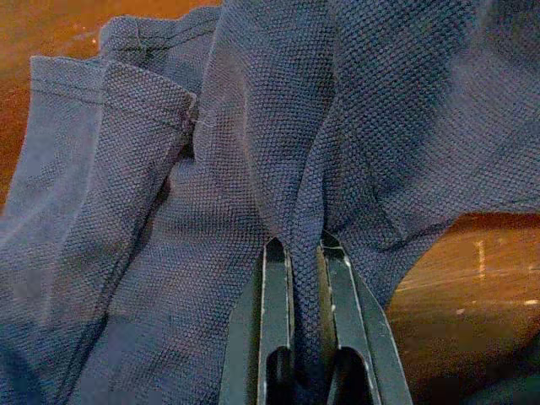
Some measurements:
The estimated depth of the spot at (195, 253) from the camera is one hundred fourteen millimetres.
The spot at (521, 114) is at a depth of ninety-one millimetres.
The photo places the spot at (316, 204) at a depth of ninety-one millimetres.
From where the picture was taken, the spot at (434, 131) is about ninety-one millimetres away.
Along the camera's viewing axis, the spot at (368, 315) is seventy millimetres out.
